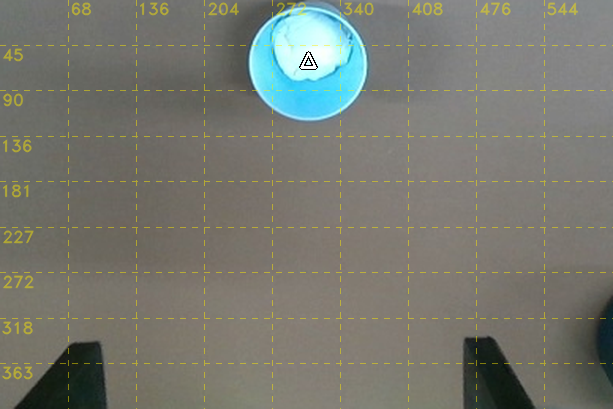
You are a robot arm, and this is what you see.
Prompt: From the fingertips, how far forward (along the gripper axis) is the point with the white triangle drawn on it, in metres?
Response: It's 0.305 meters.

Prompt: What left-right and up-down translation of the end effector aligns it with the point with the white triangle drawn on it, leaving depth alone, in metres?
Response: Move 0.001 meters to the right and 0.072 meters up to align with the point with the white triangle drawn on it.

